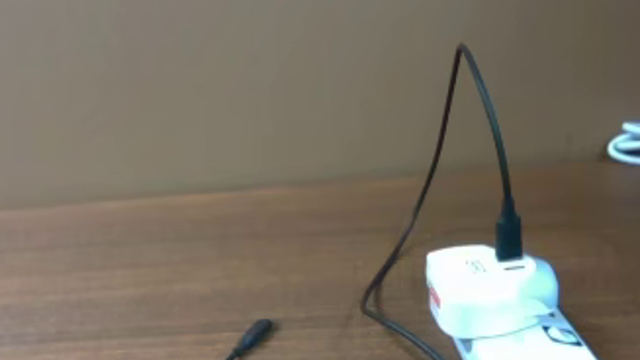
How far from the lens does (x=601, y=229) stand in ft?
1.639

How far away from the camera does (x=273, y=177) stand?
0.631 metres

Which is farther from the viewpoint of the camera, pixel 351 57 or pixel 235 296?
pixel 351 57

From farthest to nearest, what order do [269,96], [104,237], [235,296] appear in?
[269,96] > [104,237] > [235,296]

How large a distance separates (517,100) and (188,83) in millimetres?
311

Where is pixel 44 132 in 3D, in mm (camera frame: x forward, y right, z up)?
(600, -265, 46)

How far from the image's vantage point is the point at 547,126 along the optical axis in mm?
624

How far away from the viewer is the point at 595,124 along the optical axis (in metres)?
0.626

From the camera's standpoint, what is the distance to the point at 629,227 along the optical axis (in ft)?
1.638

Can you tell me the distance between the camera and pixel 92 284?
1.581ft

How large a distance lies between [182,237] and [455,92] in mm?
285

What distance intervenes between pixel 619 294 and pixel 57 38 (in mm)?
501

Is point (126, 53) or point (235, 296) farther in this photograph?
point (126, 53)

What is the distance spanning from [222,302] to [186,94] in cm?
22.7

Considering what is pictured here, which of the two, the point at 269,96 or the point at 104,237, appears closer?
the point at 104,237

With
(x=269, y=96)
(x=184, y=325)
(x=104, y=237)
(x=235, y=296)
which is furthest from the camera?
(x=269, y=96)

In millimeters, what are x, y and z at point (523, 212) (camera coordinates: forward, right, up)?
(536, 170, -27)

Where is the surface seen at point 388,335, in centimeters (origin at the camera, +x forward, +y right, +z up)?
(40.1, 4.3, -9.9)

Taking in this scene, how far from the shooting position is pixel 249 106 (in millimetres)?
601

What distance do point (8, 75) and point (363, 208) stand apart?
0.347 meters

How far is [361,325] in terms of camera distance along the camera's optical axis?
1.349 feet

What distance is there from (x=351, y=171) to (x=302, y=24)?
0.496 feet

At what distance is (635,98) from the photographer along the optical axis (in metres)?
0.617
